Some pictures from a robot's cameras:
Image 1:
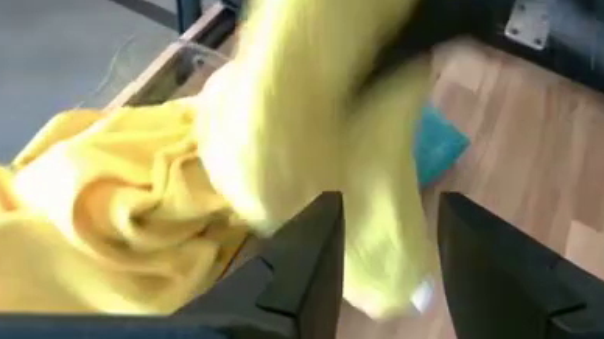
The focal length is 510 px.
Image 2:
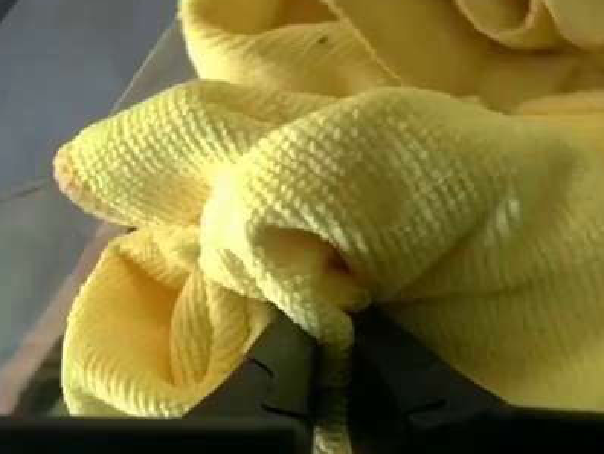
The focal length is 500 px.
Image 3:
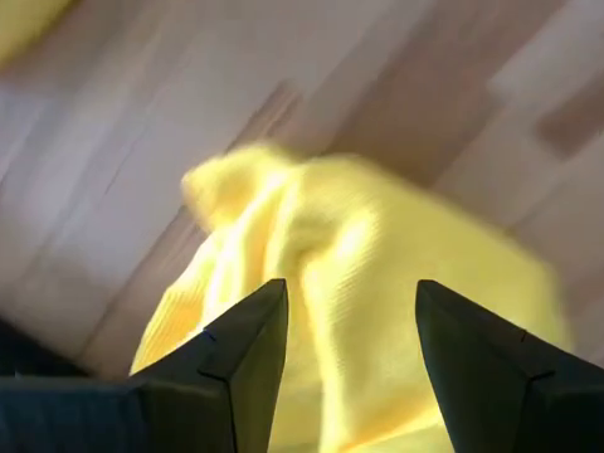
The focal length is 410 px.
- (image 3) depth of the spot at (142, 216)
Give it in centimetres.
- In camera coordinates, the spot at (142, 216) has a depth of 17.5 centimetres.
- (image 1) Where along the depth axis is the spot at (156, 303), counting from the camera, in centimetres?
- The image puts the spot at (156, 303) at a depth of 29.5 centimetres.
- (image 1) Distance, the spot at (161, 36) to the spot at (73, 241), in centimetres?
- The distance separating the spot at (161, 36) and the spot at (73, 241) is roughly 156.9 centimetres.
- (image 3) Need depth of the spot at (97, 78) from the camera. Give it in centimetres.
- Relative to the camera, the spot at (97, 78) sits at a depth of 15.5 centimetres.
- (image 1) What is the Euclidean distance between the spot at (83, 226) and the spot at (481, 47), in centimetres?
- In the real scene, the spot at (83, 226) and the spot at (481, 47) are separated by 49.7 centimetres, point to point.
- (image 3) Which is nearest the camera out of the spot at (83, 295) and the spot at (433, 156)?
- Of the spot at (83, 295) and the spot at (433, 156), the shallower in depth is the spot at (433, 156).
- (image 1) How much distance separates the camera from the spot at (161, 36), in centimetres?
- The camera sees the spot at (161, 36) at a depth of 173.3 centimetres.
